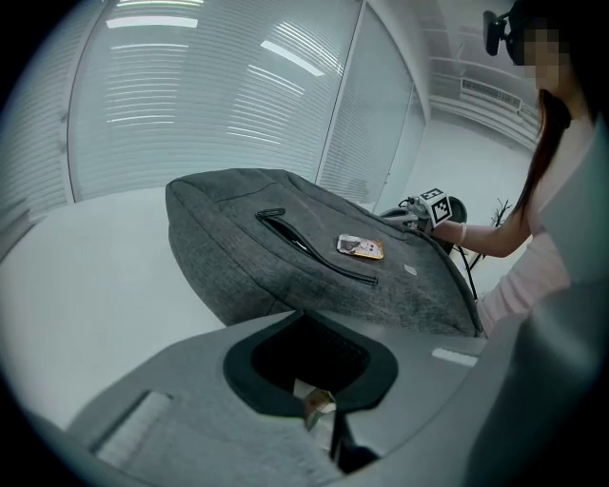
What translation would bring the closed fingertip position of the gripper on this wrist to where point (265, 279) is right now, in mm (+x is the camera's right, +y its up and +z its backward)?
(-40, 23, -6)

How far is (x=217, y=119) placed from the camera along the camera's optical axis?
0.358 meters

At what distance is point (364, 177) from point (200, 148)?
3.843ft

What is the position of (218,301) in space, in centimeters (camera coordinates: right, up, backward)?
(-6.4, -4.4, -9.5)

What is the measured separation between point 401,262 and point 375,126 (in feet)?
3.948

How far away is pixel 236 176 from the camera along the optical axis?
0.645ft

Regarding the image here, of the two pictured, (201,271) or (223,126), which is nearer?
(201,271)

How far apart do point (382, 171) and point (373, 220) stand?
1328mm

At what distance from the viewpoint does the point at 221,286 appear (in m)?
0.099

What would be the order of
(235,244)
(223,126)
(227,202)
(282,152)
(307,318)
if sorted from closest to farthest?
(307,318), (235,244), (227,202), (223,126), (282,152)

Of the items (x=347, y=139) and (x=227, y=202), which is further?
(x=347, y=139)

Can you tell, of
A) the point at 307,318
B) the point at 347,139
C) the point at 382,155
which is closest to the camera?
the point at 307,318

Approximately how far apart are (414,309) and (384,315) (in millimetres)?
44

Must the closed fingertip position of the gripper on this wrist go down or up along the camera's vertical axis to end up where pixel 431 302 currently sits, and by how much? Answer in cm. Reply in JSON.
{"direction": "down", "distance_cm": 2.1}

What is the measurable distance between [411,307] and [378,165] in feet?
4.655

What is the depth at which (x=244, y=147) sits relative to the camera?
0.474 m

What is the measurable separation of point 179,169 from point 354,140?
98.4cm

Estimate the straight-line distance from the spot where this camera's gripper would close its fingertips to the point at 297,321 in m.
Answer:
0.023

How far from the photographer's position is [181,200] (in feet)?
0.388

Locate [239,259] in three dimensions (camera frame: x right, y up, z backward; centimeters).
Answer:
(-5.4, -1.4, -11.6)

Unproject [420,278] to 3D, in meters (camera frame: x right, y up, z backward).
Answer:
(0.176, -0.054, -0.179)

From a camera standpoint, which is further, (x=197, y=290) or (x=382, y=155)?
(x=382, y=155)

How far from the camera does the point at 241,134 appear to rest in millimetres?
438

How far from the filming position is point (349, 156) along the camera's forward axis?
866 millimetres

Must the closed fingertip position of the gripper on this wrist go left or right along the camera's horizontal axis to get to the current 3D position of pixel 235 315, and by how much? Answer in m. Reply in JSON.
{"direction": "left", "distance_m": 0.059}

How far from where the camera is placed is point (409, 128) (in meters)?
1.206

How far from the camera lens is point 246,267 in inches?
4.51
